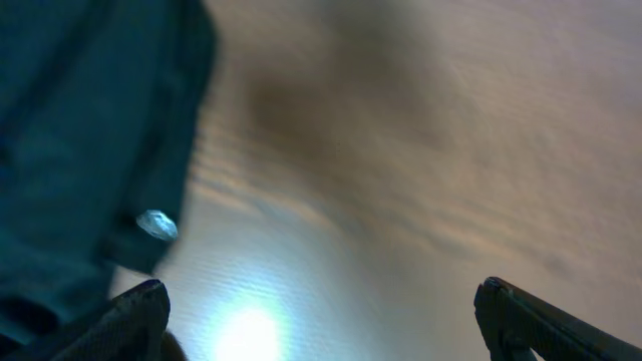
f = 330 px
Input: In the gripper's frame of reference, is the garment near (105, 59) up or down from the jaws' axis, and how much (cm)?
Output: 5.1 cm up.
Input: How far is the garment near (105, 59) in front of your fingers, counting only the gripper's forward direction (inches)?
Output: ~5.8 in.
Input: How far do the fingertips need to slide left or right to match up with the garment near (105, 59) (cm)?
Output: 13.8 cm left.
